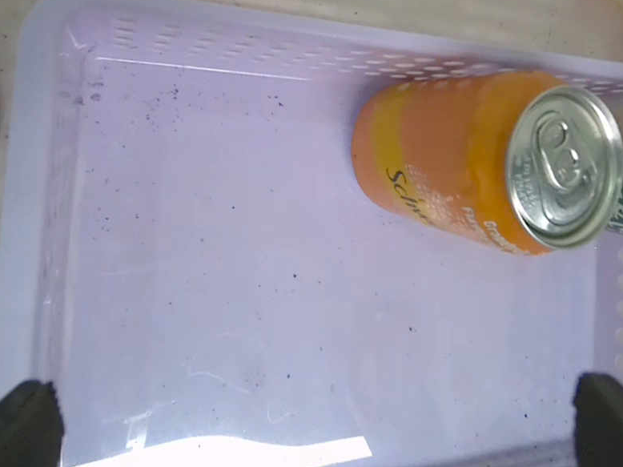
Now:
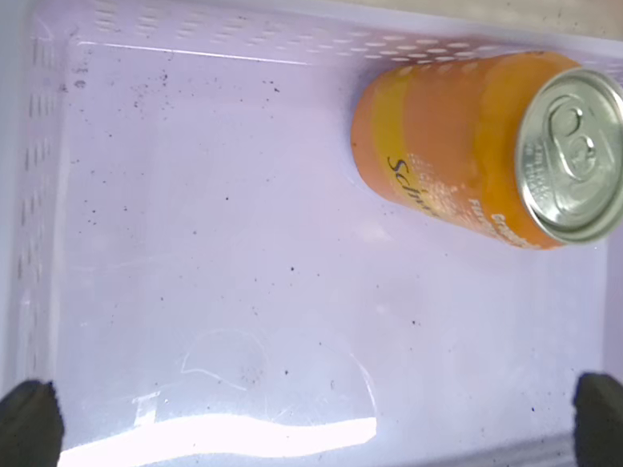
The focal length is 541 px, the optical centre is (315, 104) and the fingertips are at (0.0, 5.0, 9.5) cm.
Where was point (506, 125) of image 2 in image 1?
[497, 138]
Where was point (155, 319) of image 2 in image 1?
[164, 323]
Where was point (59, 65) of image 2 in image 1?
[77, 79]
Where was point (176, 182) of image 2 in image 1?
[185, 191]
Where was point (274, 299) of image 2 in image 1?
[277, 305]
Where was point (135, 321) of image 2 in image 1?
[145, 325]
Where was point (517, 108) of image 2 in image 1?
[507, 122]
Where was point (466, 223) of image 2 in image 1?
[460, 230]
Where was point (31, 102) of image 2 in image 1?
[57, 114]
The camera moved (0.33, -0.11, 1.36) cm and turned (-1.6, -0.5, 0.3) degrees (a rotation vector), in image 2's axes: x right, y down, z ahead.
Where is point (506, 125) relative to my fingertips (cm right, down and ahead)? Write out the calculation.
Same point in image 1: (497, 138)
Lens distortion: small
Corrected for the turn = (497, 138) rotated by (1.6, 0.5, -0.3) degrees = (502, 122)
Shift in x = 502 - 506 = -4 px, too small to triangulate
Depth by eye ≈ 17.0 cm
Right of the camera = (x - centre x) * depth / focal length = (506 - 315) * 17.0 / 541 = 6.0 cm
Down from the camera = (y - centre y) * depth / focal length = (125 - 104) * 17.0 / 541 = 0.7 cm
From the fingertips = (right, down, depth) - fingertips = (6.0, 0.7, 17.0) - (0.0, 5.0, 9.5) = (6.0, -4.3, 7.5) cm
If I closed now, would that point be between the fingertips? no
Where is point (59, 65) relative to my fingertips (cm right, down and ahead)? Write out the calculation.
Same point in image 1: (77, 79)
Lens distortion: small
Corrected for the turn = (77, 79) rotated by (1.6, 0.5, -0.3) degrees = (82, 65)
Shift in x = 82 - 59 = 23 px
Pixels from centre = 82 - 315 = -233 px
Depth = (focal length * move right - pixels from centre * move ahead) / shift = (541 * 0.33 - (-233) * 1.36) / 23 = (178.53 - (-316.88)) / 23 = 495.41 / 23 = 21.5 cm
Right of the camera ≈ -10.2 cm
Down from the camera ≈ -1.4 cm
From the fingertips = (right, down, depth) - fingertips = (-10.2, -1.4, 21.5) - (0.0, 5.0, 9.5) = (-10.2, -6.4, 12.0) cm
If I closed now, would that point be between the fingertips? no
